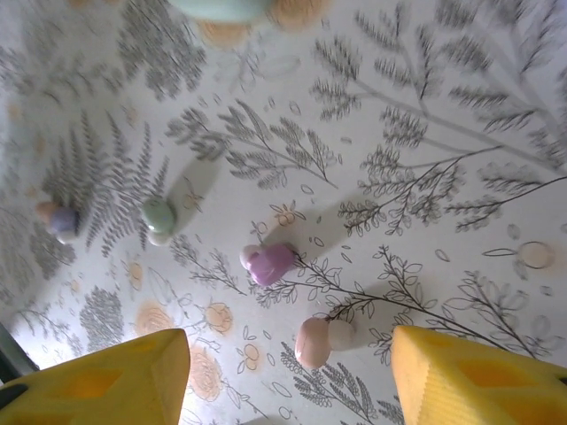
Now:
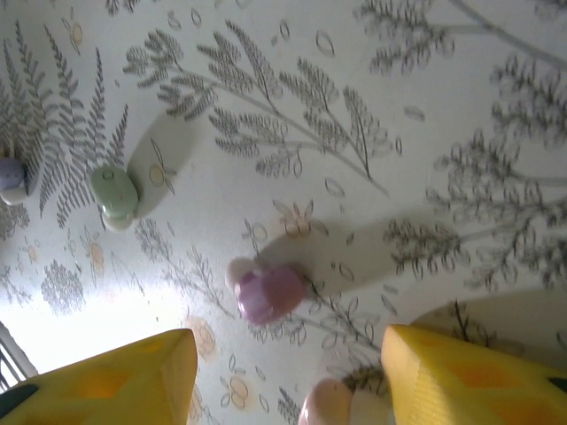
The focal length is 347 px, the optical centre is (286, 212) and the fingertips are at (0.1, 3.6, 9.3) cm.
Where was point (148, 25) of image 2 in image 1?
[184, 105]
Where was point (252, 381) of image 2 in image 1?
[261, 343]
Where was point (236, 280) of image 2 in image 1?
[247, 259]
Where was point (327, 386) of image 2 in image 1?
[311, 319]
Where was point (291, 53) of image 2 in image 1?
[276, 114]
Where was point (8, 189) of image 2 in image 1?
[62, 231]
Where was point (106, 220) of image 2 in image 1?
[151, 235]
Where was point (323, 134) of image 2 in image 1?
[298, 158]
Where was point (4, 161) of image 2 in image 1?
[61, 209]
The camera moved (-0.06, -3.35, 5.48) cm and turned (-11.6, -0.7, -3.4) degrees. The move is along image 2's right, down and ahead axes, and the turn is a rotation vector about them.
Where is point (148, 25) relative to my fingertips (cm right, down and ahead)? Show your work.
Same point in image 1: (184, 105)
Lens distortion: small
Corrected for the turn = (184, 105) rotated by (11.6, 0.7, 3.4) degrees = (189, 16)
Shift in x = 189 − 148 = 41 px
Pixels from centre = 189 − 286 = -97 px
Depth = (focal length × move right − pixels from centre × move ahead) ÷ shift = (347 × (-0.06) − (-97) × 5.48) ÷ 41 = (-20.82 − (-531.56)) ÷ 41 = 510.74 ÷ 41 = 12.5 cm
Right of the camera = (x − centre x) × depth ÷ focal length = (148 − 286) × 12.5 ÷ 347 = -5.0 cm
Down from the camera = (y − centre y) × depth ÷ focal length = (25 − 212) × 12.5 ÷ 347 = -6.7 cm
From the fingertips = (right, down, depth) − fingertips = (-5.0, -6.7, 12.5) − (0.1, 3.6, 9.3) = (-5.1, -10.3, 3.2) cm
Between the fingers? no
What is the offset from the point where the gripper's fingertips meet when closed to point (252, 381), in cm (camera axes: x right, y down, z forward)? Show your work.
Same point in image 1: (261, 343)
Lens distortion: small
Corrected for the turn = (261, 343) rotated by (11.6, 0.7, 3.4) degrees = (261, 266)
Shift in y = 266 − 381 = -115 px
Pixels from centre = 266 − 212 = 54 px
Depth = (focal length × move down − pixels from centre × move ahead) ÷ shift = (347 × (-3.35) − 54 × 5.48) ÷ (-115) = (-1162.45 − 295.92) ÷ (-115) = -1458.37 ÷ (-115) = 12.7 cm
Right of the camera = (x − centre x) × depth ÷ focal length = (252 − 286) × 12.7 ÷ 347 = -1.2 cm
Down from the camera = (y − centre y) × depth ÷ focal length = (381 − 212) × 12.7 ÷ 347 = 6.2 cm
From the fingertips = (right, down, depth) − fingertips = (-1.2, 6.2, 12.7) − (0.1, 3.6, 9.3) = (-1.3, 2.6, 3.4) cm
Between the fingers? no
